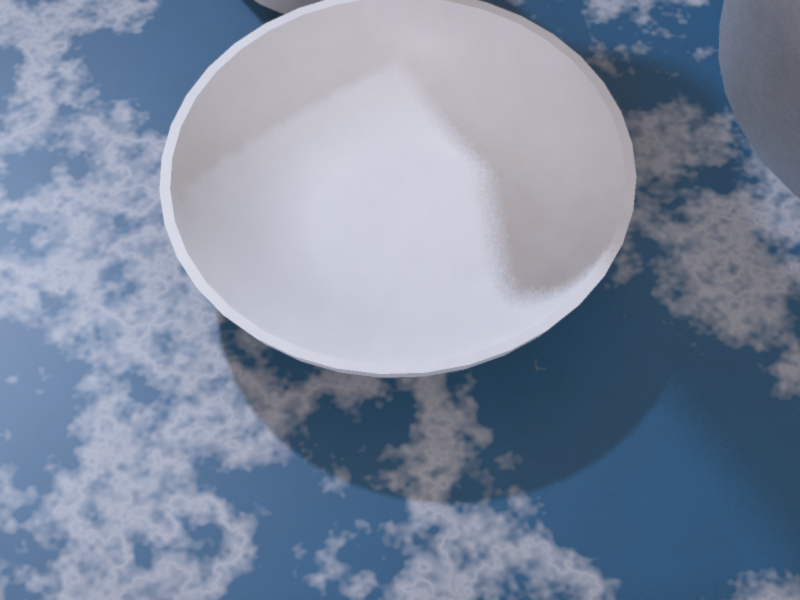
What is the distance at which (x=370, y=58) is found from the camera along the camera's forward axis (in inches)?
19.88

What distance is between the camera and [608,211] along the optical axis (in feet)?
1.519

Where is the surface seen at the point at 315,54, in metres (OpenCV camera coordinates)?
(-0.026, -0.076, 0.501)

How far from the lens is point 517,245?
482 millimetres

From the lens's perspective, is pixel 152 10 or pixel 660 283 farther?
pixel 152 10

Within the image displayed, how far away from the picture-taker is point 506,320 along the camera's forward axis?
0.460 meters

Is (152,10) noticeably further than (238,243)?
Yes

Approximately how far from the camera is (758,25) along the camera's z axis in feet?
1.547

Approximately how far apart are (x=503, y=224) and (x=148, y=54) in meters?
0.134

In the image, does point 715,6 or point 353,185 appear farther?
point 715,6

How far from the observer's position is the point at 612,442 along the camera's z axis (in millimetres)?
452

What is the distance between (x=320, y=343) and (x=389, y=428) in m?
0.031

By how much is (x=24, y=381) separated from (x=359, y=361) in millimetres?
104

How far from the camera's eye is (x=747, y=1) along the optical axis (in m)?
0.477

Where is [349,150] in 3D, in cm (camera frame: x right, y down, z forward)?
(-1.6, -4.6, 50.2)

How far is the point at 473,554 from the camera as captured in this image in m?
0.435

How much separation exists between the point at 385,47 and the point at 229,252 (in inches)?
3.35

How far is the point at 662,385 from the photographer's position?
18.15 inches

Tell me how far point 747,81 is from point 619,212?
7.1 cm

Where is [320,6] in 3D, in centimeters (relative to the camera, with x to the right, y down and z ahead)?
(-2.4, -8.9, 49.5)

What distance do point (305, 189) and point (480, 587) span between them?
0.137m
